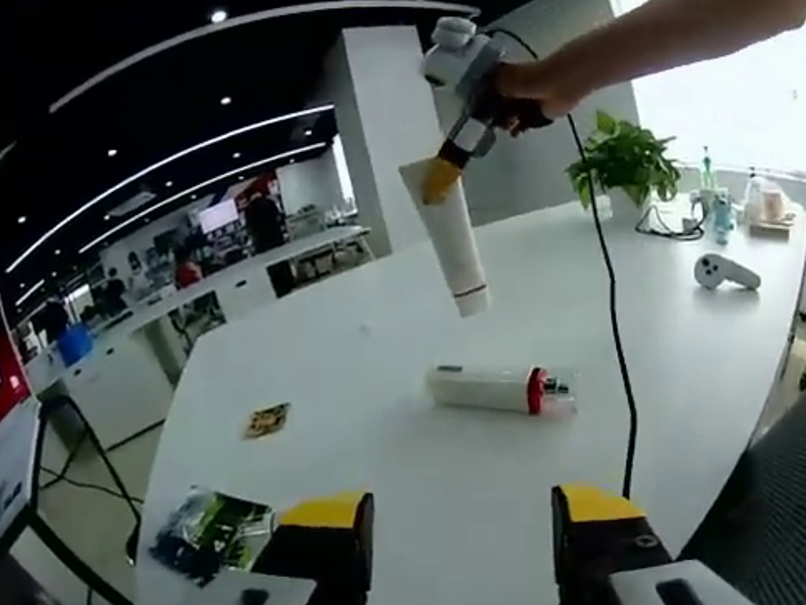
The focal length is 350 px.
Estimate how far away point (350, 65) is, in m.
2.25
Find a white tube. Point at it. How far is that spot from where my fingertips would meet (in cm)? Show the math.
Where the fingertips would meet: at (449, 465), depth ≈ 12.4 cm
White tube: at (447, 219), depth ≈ 36.0 cm
Ahead = object depth - fingertip depth = 36.0 - 12.4 = 23.6 cm
Right of the fingertips ≈ -0.8 cm
Down from the fingertips ≈ -16.7 cm
Straight-line distance = √(ahead² + right² + down²) = √(23.6² + (-0.8)² + (-16.7)²) = 28.9 cm
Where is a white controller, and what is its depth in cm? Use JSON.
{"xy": [713, 269], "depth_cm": 49.1}
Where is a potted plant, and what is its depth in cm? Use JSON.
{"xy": [625, 152], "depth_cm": 90.1}
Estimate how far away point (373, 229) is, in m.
3.09
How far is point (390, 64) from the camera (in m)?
2.41
